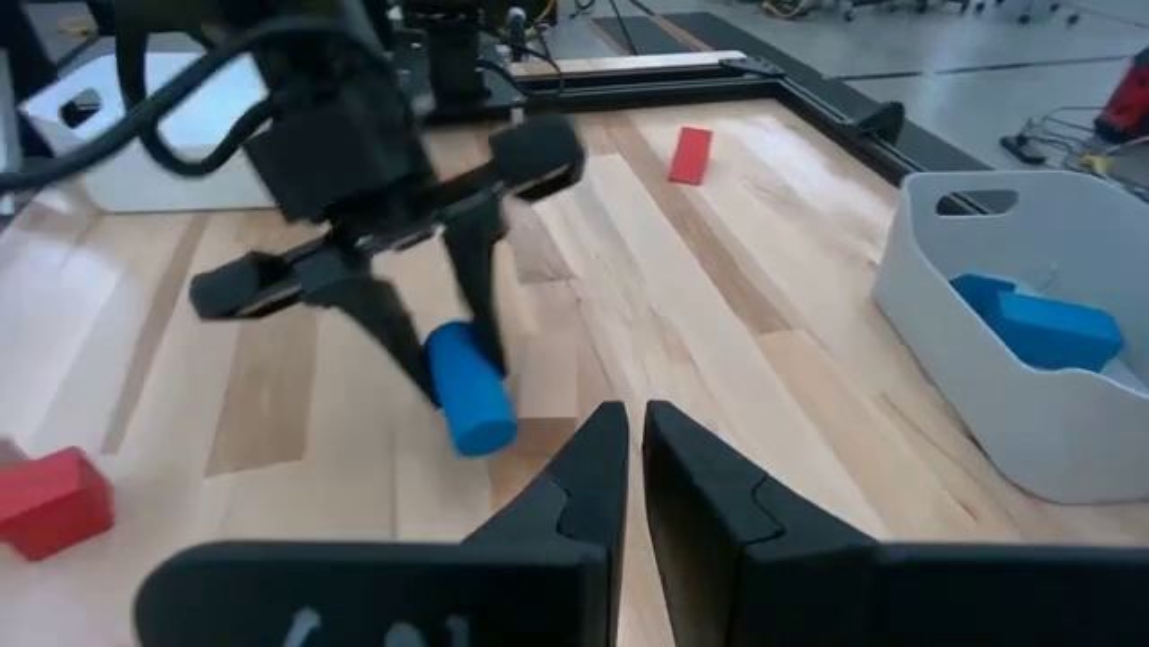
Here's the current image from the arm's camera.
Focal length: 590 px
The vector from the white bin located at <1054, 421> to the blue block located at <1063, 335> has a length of ten centimetres.
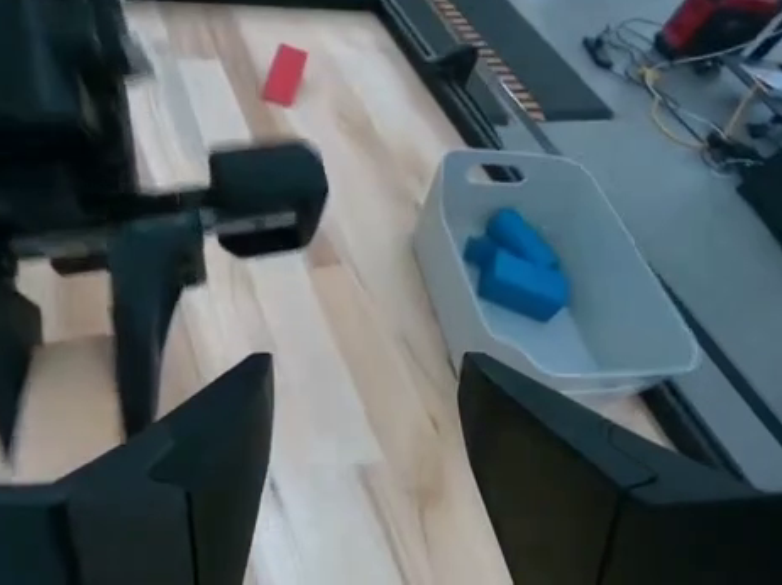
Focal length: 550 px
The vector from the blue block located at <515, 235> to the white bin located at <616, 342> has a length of eleven centimetres.
